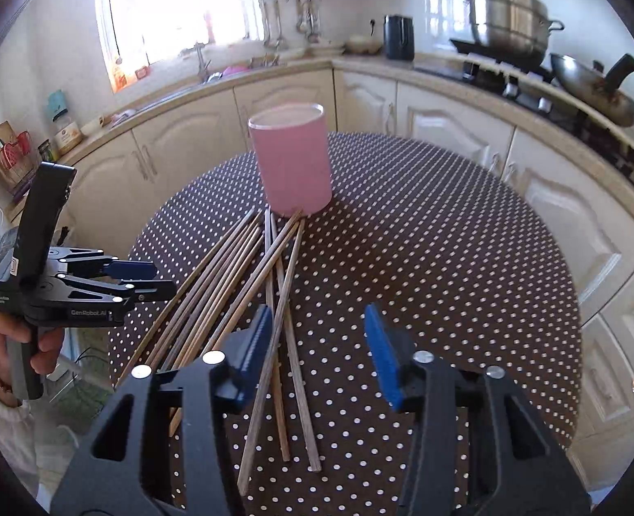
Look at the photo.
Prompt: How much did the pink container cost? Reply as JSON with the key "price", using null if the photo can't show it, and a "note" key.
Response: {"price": null, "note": "The photo can't show what the container cost."}

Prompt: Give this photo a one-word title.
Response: Kitchen

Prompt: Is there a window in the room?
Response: Yes, at the back.

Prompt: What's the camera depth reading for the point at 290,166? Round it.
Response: It's about 9 inches away.

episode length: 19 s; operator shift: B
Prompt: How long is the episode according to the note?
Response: The episode is 19 s long.

